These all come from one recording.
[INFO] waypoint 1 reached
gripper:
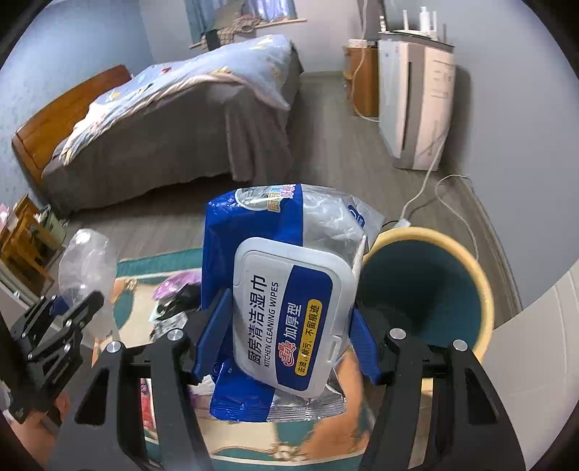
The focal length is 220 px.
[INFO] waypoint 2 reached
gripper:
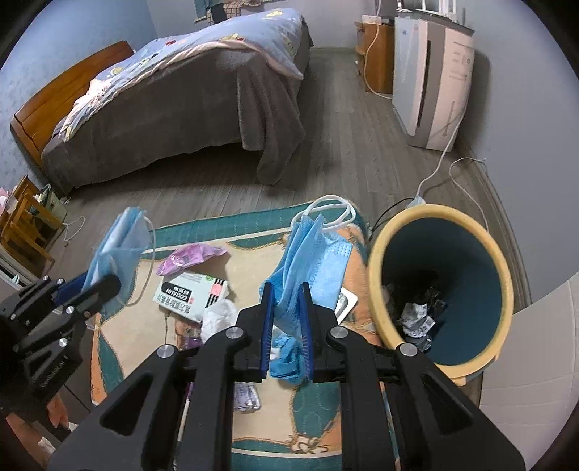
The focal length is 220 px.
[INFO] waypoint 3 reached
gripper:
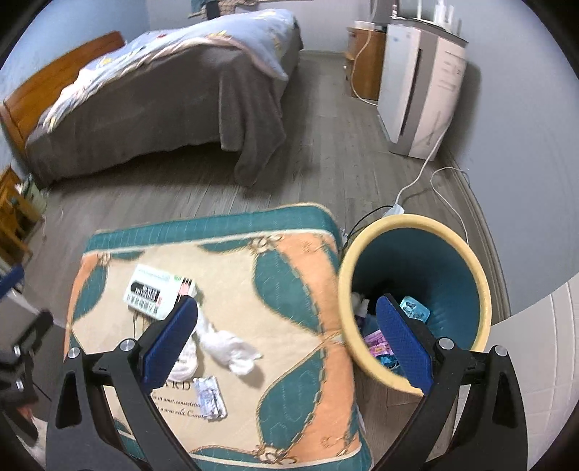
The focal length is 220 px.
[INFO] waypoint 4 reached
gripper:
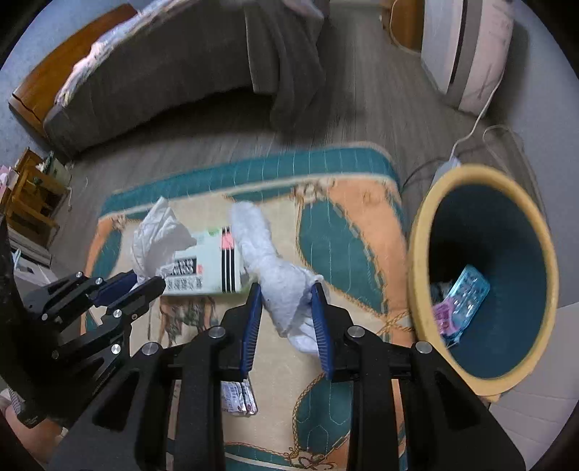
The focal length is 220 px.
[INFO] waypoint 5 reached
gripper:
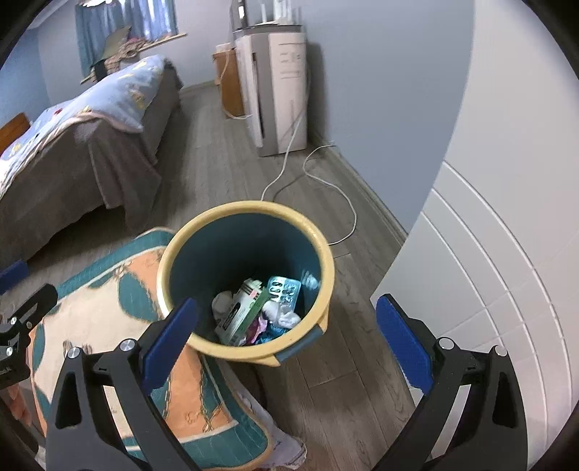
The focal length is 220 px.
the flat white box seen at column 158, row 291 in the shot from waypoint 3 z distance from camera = 27.7 cm
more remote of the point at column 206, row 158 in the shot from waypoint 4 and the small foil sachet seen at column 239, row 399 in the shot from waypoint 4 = The point at column 206, row 158 in the shot from waypoint 4
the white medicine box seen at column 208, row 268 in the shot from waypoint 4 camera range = 22.4 cm
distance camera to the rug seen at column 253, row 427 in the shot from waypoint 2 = 20.0 cm
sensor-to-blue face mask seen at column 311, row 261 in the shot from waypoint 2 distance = 13.6 cm
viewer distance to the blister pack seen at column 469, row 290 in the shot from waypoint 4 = 27.0 cm
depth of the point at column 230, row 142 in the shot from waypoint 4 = 65.3 cm
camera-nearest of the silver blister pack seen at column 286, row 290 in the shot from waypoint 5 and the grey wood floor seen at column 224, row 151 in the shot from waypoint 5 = The silver blister pack
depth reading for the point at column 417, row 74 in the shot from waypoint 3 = 51.8 cm
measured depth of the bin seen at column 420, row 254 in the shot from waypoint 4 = 16.3 cm
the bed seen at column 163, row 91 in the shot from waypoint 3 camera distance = 51.7 cm
